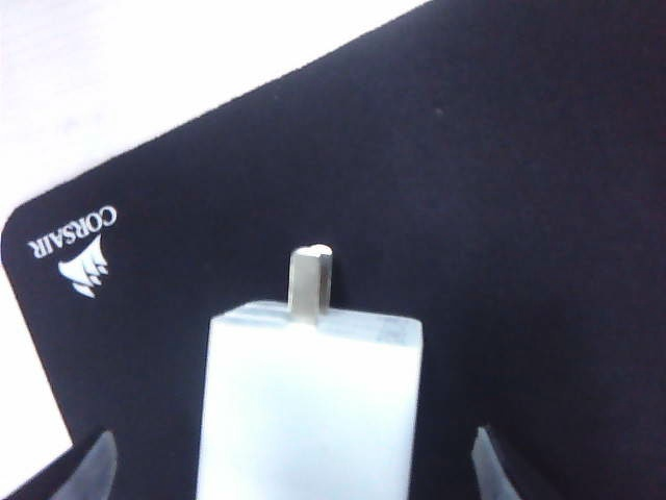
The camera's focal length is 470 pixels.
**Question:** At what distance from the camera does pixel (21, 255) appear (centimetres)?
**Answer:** 15.0

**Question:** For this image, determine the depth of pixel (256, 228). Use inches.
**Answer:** 5.4

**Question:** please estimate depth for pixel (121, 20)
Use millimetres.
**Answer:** 145

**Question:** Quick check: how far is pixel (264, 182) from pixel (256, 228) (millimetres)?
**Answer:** 13

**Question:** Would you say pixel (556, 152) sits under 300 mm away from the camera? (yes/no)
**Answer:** yes

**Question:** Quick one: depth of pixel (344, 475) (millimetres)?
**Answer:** 101

